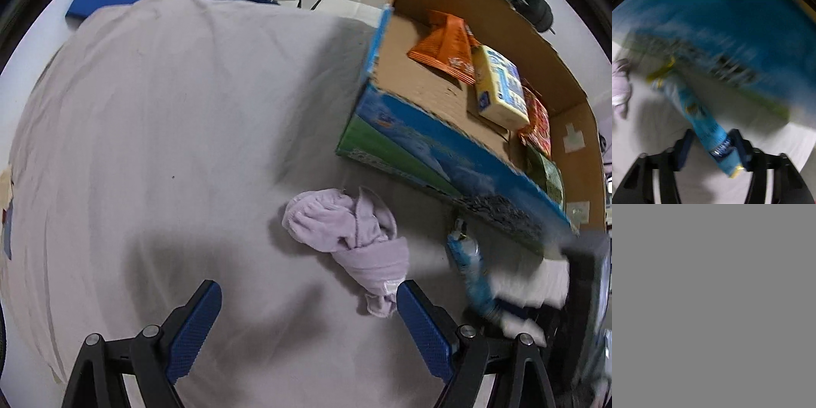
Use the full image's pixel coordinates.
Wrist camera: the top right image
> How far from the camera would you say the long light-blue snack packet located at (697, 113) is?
10.3 centimeters.
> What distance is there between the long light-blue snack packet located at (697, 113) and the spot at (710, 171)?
8.5 centimeters.
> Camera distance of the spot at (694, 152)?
11.0 centimeters.
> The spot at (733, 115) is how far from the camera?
11.9 centimeters.
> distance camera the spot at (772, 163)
6.1 centimeters.
